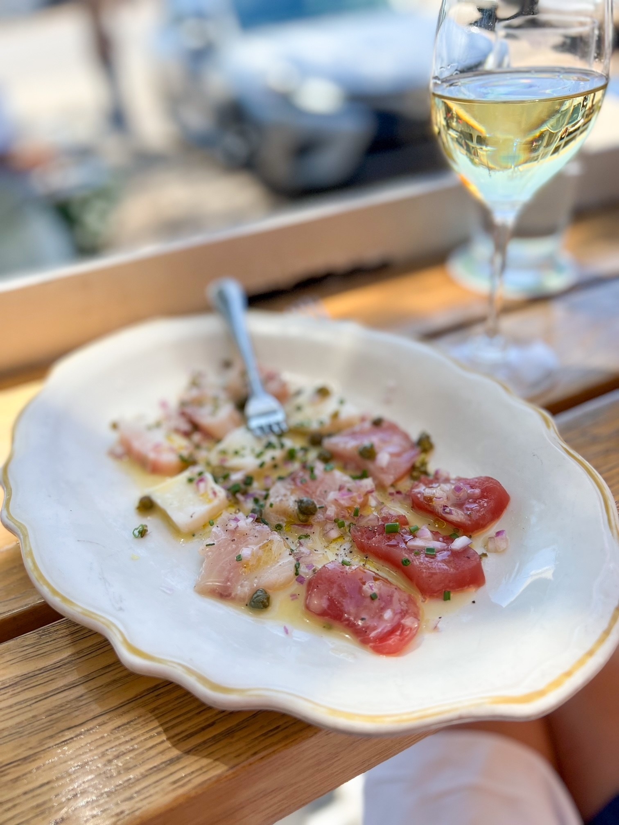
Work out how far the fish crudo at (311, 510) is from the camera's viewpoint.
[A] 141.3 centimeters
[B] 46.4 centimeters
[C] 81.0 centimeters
B
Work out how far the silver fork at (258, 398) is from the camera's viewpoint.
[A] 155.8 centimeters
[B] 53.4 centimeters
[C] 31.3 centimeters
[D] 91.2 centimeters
B
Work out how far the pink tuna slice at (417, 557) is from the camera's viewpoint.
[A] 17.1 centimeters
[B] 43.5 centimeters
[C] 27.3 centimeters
B
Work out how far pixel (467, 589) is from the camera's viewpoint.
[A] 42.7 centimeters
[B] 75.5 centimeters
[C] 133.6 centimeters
A
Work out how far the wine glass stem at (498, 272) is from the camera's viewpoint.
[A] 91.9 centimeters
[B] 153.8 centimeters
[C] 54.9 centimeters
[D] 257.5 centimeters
C
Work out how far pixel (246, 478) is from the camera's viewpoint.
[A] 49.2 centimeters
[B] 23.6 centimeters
A
